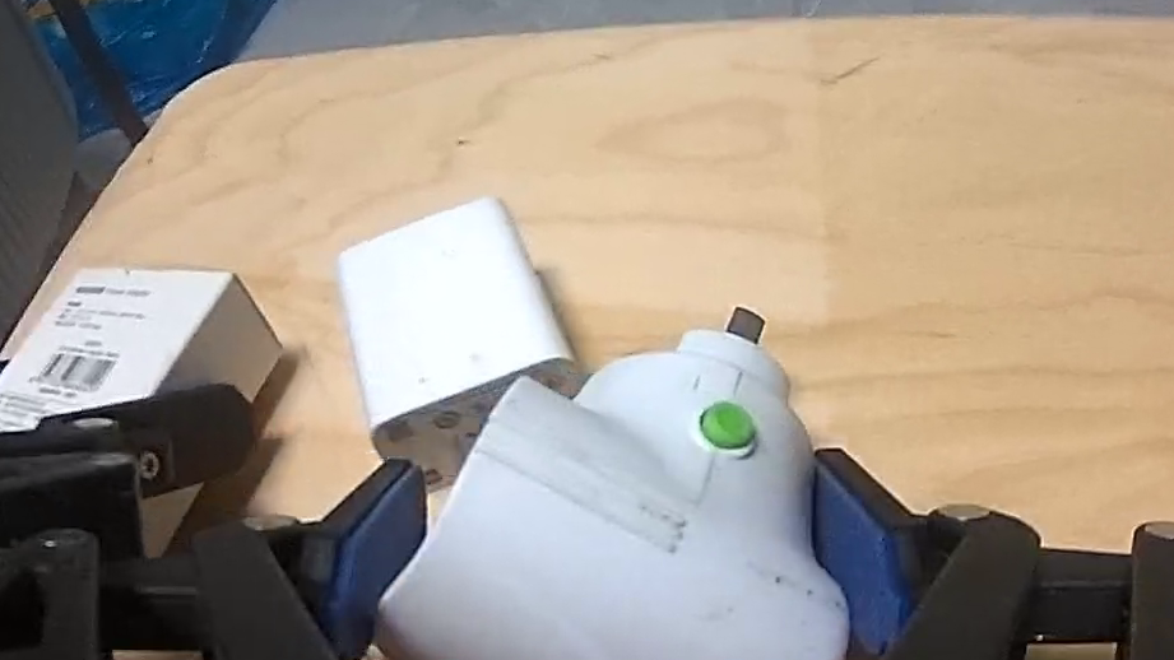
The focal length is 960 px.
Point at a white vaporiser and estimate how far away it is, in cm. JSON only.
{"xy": [618, 570], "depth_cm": 10.1}
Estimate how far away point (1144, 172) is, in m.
0.20
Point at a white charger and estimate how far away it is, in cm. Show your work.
Pixel: (449, 311)
Edges: (358, 382), (548, 302)
Size in pixels = √((548 - 358)² + (382 - 302)²) = 206 px
Real size ≈ 3.8 cm
Distance from the camera = focal length × real size / size in pixels = 960 × 3.8 / 206 = 17.7 cm
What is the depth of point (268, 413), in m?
0.20
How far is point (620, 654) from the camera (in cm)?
9.9
